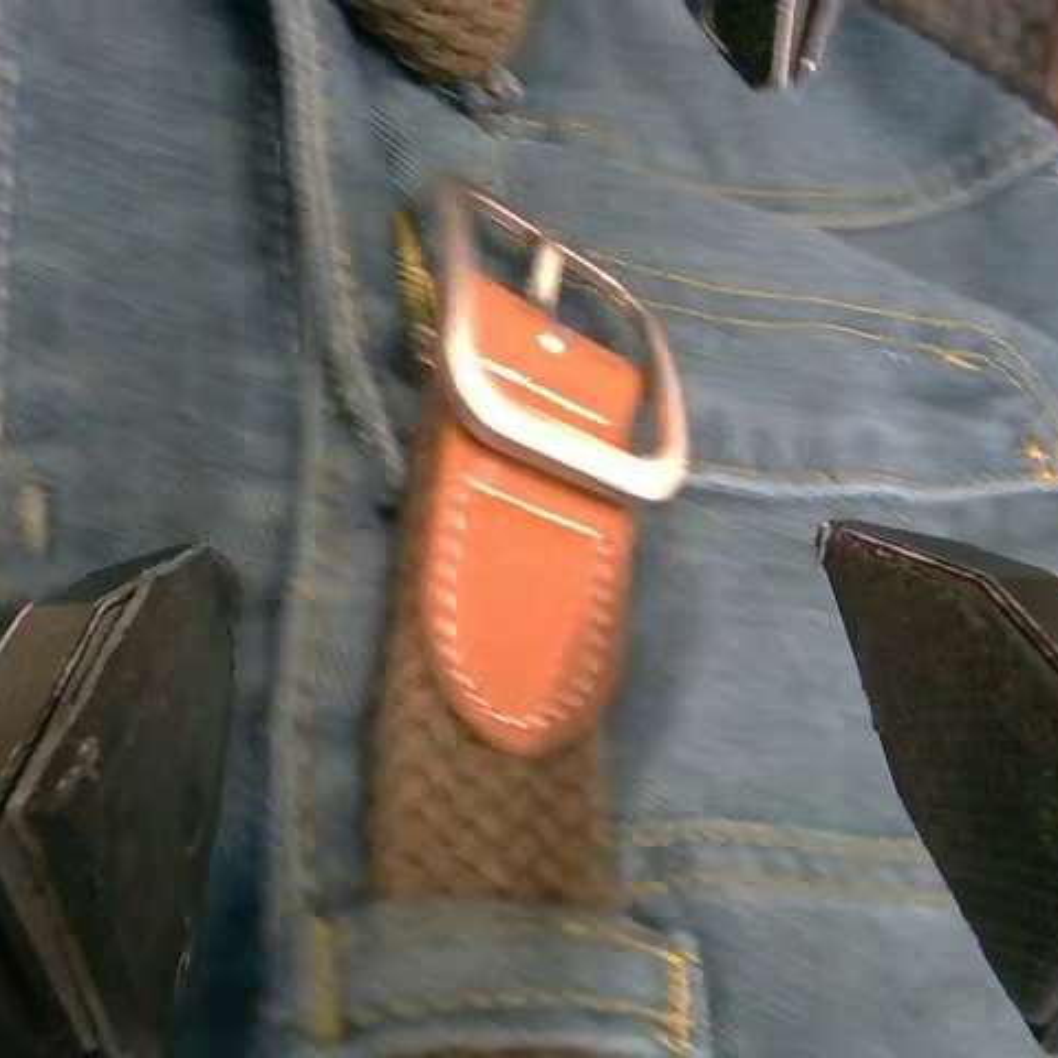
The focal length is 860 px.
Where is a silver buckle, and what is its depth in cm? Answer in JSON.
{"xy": [571, 452], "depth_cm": 12.2}
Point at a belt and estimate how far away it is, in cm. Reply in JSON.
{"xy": [527, 494], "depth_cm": 11.9}
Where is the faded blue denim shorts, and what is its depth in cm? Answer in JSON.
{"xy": [904, 287], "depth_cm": 21.1}
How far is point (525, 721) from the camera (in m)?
0.106
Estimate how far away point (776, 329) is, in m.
0.183
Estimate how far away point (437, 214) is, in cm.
13.9
